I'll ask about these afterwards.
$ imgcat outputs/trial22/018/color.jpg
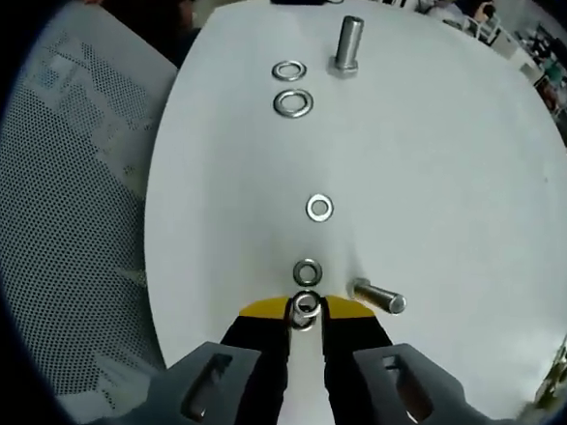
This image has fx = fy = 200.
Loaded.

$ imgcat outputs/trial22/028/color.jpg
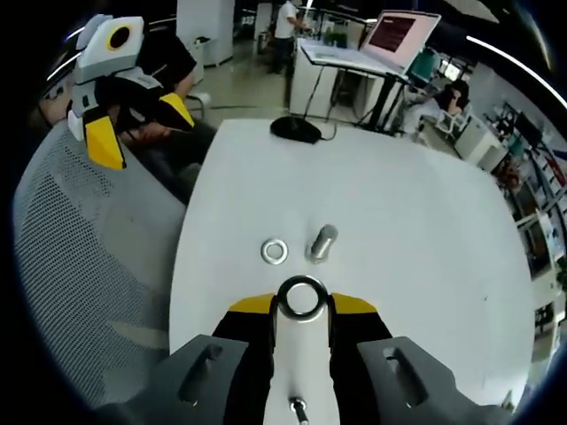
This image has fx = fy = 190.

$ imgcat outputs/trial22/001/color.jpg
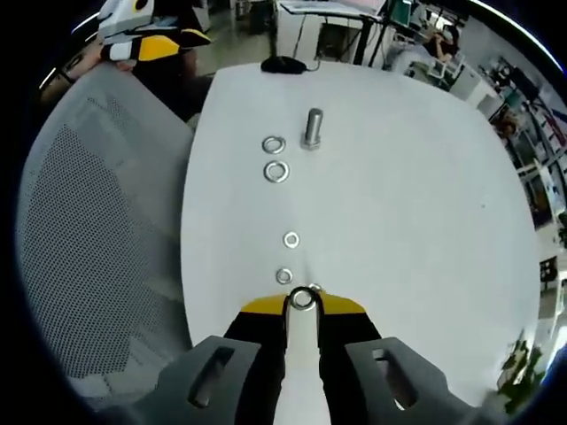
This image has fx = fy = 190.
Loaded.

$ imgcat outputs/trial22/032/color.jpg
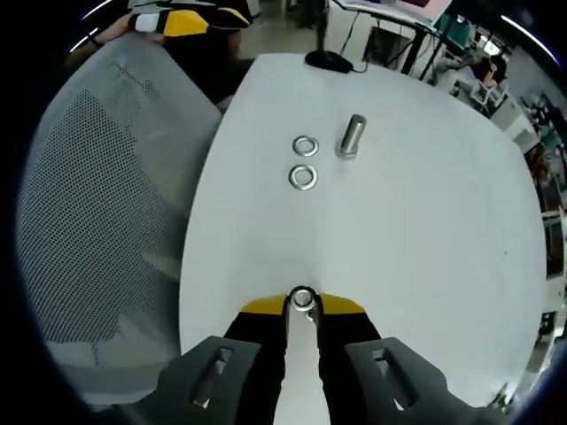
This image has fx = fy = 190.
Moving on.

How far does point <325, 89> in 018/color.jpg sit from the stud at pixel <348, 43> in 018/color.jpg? Straight line: 5.3 cm.
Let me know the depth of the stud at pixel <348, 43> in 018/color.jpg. Close to 13.0 cm.
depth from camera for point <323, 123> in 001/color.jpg 30.1 cm.
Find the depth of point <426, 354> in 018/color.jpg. It's about 10.8 cm away.
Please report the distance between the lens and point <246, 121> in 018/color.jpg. Depth: 16.4 cm.
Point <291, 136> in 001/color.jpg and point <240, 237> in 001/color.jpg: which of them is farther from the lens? Point <291, 136> in 001/color.jpg is the farther one.
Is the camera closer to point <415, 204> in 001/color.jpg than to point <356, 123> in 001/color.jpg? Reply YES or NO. YES.
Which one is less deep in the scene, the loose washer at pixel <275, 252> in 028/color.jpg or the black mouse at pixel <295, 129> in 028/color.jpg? Closer: the loose washer
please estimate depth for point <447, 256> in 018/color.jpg It's 12.5 cm away.
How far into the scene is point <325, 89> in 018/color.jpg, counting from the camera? The camera is 16.7 cm from point <325, 89> in 018/color.jpg.
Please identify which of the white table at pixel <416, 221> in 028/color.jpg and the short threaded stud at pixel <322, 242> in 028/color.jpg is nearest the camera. The short threaded stud is in front.
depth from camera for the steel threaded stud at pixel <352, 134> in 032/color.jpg It's about 20.4 cm away.
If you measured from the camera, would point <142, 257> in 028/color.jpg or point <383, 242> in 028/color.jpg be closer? It looks like point <142, 257> in 028/color.jpg is nearer.
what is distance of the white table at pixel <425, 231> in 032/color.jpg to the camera The camera is 21.2 cm from the white table at pixel <425, 231> in 032/color.jpg.
